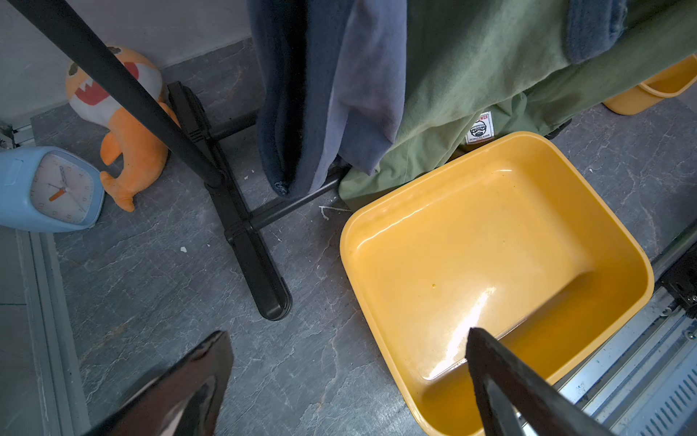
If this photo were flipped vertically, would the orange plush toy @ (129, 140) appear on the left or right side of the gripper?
Left

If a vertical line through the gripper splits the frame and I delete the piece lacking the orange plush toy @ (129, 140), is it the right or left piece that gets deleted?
Right

